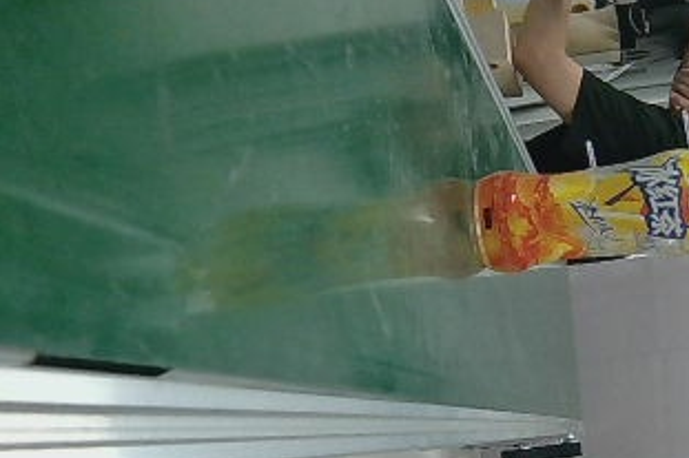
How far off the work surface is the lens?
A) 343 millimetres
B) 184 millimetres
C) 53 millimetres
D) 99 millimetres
D
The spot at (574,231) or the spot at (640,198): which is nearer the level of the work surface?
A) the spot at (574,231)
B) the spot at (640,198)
A
